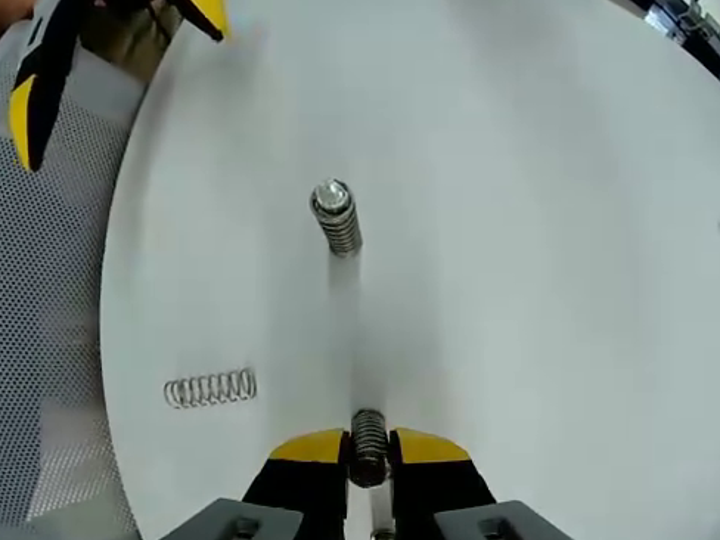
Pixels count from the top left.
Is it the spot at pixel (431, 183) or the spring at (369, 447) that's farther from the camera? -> spot at pixel (431, 183)
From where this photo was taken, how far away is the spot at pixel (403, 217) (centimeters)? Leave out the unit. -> 16.4
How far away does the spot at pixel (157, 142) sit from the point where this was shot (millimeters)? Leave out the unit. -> 185
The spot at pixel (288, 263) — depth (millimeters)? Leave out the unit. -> 160
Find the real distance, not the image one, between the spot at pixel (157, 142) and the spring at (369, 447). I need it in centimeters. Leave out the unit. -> 24.1
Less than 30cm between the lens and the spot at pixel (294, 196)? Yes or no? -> yes
